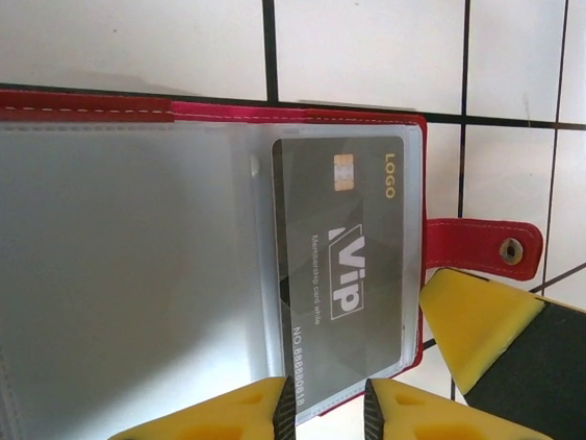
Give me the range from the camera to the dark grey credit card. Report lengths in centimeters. 12.9 cm
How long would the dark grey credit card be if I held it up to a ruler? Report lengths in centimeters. 8.5 cm
